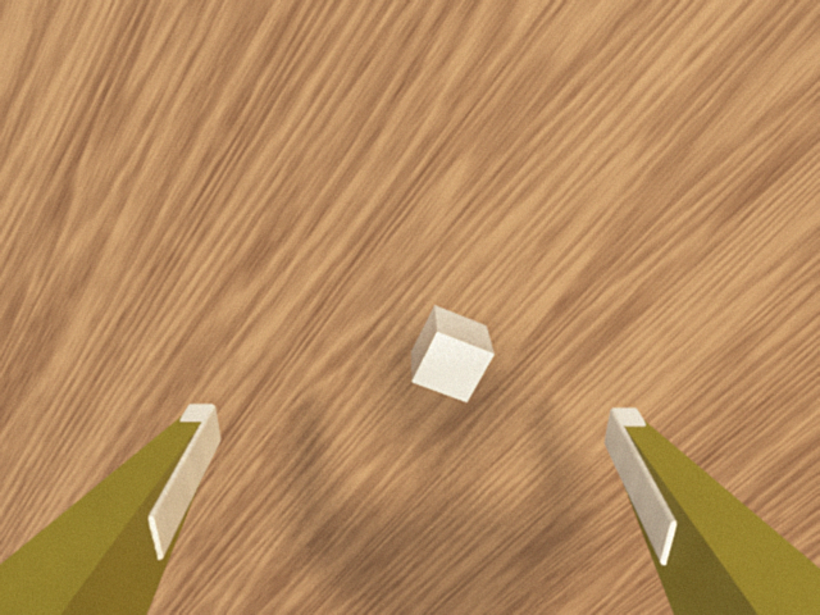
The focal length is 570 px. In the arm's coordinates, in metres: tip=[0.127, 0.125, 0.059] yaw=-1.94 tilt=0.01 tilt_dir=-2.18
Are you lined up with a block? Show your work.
Block: at (451, 354)
Where the gripper would land: (410, 265)
Offset right in the picture ≈ 0.018 m
Offset up in the picture ≈ -0.030 m
Picture right, in the arm's axes = (cos(yaw), sin(yaw)) = (cos(-1.94), sin(-1.94)) = (-0.361, -0.933)
Picture up, in the arm's axes = (-sin(yaw), cos(yaw)) = (0.933, -0.361)
Move = offset right · picture right + offset up · picture up = 0.018 · (-0.361, -0.933) + (-0.030) · (0.933, -0.361) = (-0.034, -0.006) m
New position = tip + move = (0.127, 0.125) + (-0.034, -0.006) = (0.093, 0.119) m
Length of the move = √((-0.034)² + (-0.006)²) = 0.035 m
Lined up (within 0.02 m)? 0.035 ≥ 0.02, so no
